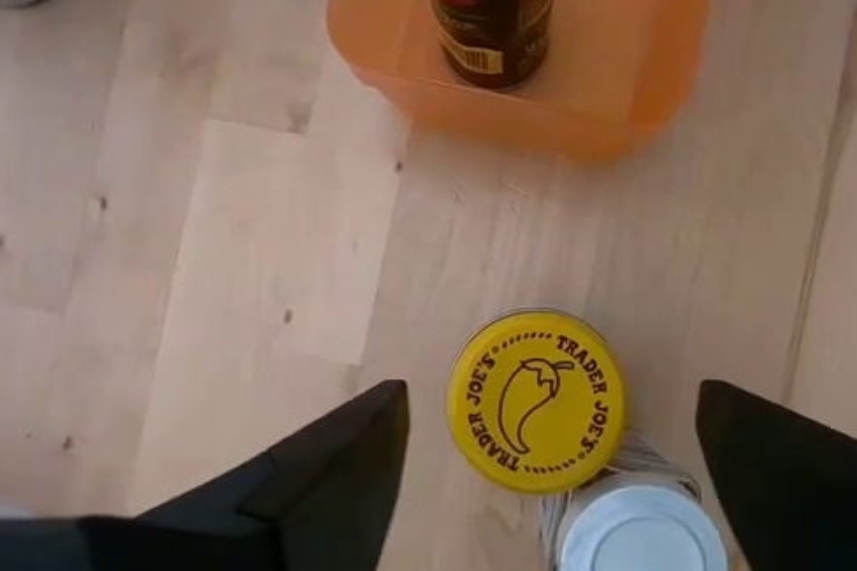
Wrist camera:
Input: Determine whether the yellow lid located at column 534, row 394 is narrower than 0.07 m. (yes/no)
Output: Yes.
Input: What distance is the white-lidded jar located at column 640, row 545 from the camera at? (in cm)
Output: 15
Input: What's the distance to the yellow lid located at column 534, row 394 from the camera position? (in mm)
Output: 149
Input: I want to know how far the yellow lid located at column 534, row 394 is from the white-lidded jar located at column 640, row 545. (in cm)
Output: 5
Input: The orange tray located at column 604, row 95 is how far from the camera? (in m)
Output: 0.26
